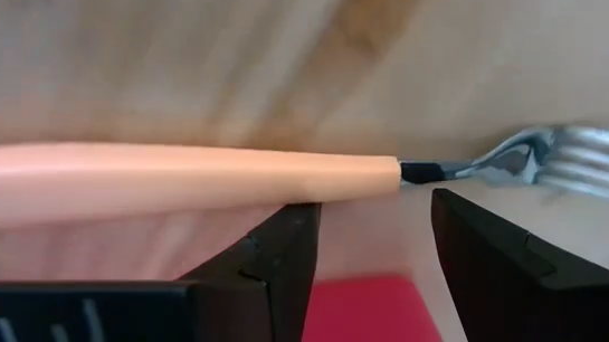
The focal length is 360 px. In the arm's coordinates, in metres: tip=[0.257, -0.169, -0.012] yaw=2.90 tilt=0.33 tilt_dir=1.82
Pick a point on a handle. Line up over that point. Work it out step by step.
Handle: pixel (58, 181)
Where the gripper would land: (375, 194)
Gap right in the picture ≈ -0.072 m
Gap up in the picture ≈ 0.032 m
Picture right, in the arm's axes = (cos(yaw), sin(yaw)) = (cos(2.90), sin(2.90)) = (-0.971, 0.239)
Picture up, in the arm's axes = (-sin(yaw), cos(yaw)) = (-0.239, -0.971)
Move = gap right × picture right + gap up × picture up = -0.072 × (-0.971, 0.239) + 0.032 × (-0.239, -0.971) = (0.062, -0.048) m
Goal = tip + move = (0.257, -0.169) + (0.062, -0.048) = (0.319, -0.217) m
Distance to move = √(0.062² + (-0.048)²) = 0.078 m
Lined up already (within 0.02 m)? 0.078 ≥ 0.02, so no
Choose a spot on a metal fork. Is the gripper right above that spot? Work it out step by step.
Metal fork: pixel (602, 163)
Where the gripper would land: (375, 194)
Gap right in the picture ≈ 0.081 m
Gap up in the picture ≈ 0.001 m
Picture right, in the arm's axes = (cos(yaw), sin(yaw)) = (cos(2.90), sin(2.90)) = (-0.971, 0.239)
Picture up, in the arm's axes = (-sin(yaw), cos(yaw)) = (-0.239, -0.971)
Move = gap right × picture right + gap up × picture up = 0.081 × (-0.971, 0.239) + 0.001 × (-0.239, -0.971) = (-0.079, 0.018) m
Goal = tip + move = (0.257, -0.169) + (-0.079, 0.018) = (0.178, -0.151) m
Distance to move = √((-0.079)² + 0.018²) = 0.081 m
Lined up (within 0.02 m)? 0.081 ≥ 0.02, so no
